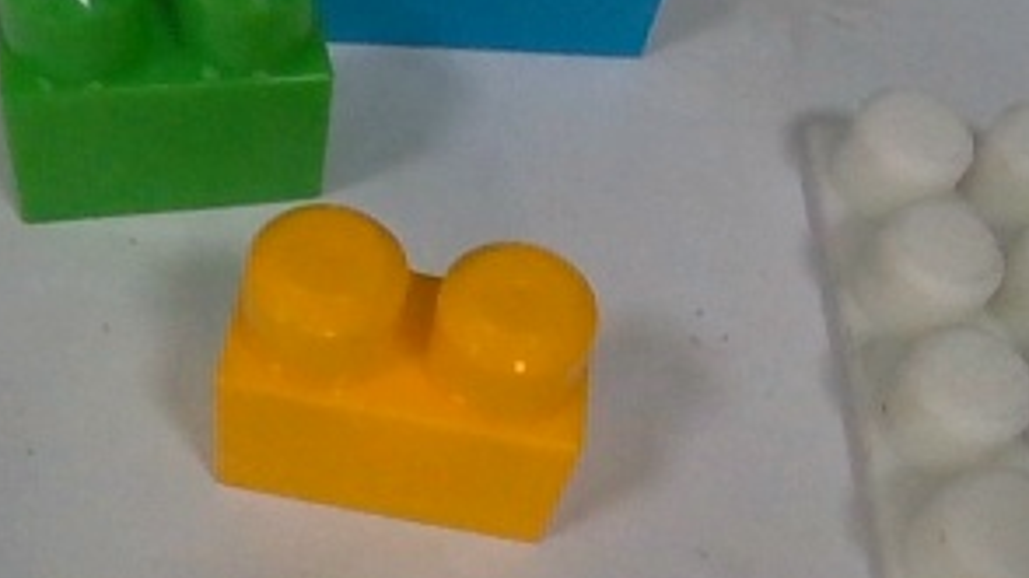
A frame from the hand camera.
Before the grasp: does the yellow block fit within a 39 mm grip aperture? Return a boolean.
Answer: False
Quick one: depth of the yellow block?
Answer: Approximately 236 mm
